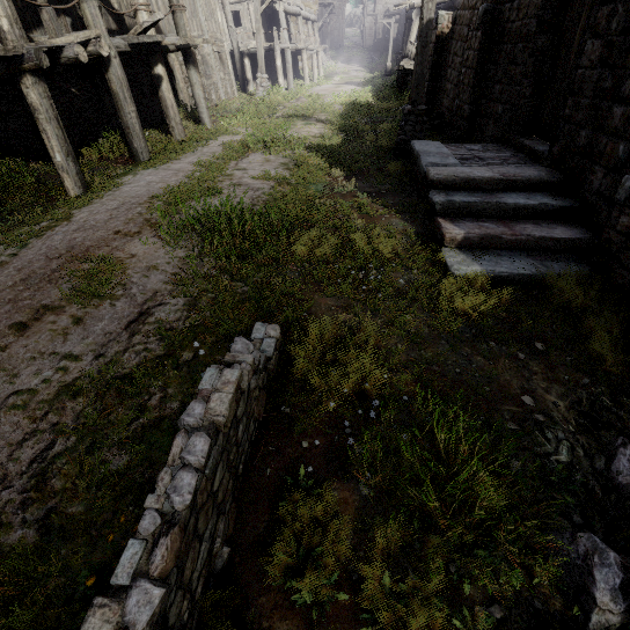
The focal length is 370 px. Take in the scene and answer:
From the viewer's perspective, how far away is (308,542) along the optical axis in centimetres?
262

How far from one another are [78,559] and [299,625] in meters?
1.52

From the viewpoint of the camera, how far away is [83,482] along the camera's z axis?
2931 millimetres

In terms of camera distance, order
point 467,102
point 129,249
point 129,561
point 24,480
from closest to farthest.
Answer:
1. point 129,561
2. point 24,480
3. point 129,249
4. point 467,102

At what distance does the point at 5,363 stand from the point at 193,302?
193cm

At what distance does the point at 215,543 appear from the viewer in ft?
8.37

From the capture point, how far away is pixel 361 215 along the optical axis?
6986 mm

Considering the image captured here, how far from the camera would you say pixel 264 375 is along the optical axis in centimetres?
354

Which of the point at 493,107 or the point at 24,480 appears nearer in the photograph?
the point at 24,480

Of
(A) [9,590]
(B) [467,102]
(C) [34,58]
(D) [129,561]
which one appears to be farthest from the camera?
(B) [467,102]

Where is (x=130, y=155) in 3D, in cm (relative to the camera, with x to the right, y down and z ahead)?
(-516, -449, 1040)

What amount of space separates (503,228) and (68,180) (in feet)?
27.6

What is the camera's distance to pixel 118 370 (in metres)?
3.74

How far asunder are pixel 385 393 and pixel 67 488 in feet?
8.98

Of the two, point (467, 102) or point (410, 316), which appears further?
point (467, 102)

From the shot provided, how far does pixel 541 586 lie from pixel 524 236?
14.9ft

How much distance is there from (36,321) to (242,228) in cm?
289

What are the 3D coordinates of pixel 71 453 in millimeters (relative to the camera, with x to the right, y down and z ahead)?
(-1960, 1108, 3089)

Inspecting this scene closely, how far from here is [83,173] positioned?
30.1 feet

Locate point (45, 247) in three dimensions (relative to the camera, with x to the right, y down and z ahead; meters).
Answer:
(-4.08, -1.05, 5.73)

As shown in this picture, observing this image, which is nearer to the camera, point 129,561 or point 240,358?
point 129,561

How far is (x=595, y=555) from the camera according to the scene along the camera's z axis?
2367 mm

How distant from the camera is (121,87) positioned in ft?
28.8
